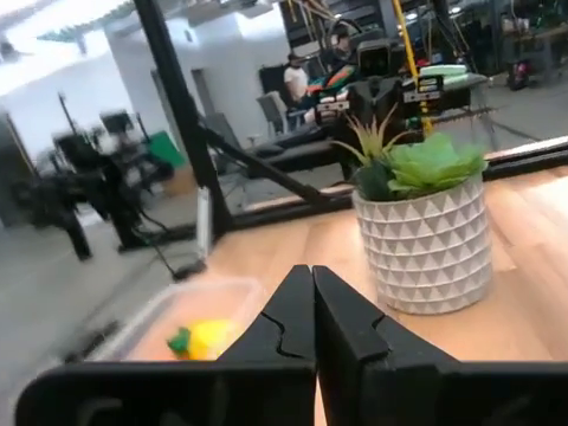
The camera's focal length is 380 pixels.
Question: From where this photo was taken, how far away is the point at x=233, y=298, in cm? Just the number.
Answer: 40.9

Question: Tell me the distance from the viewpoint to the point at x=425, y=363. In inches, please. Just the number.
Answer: 2.2

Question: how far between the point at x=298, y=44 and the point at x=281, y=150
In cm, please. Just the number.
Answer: 364.2

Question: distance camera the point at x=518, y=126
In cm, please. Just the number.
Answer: 347.3

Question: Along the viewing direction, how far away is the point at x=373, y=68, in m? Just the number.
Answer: 0.567

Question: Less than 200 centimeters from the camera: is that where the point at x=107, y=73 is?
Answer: no

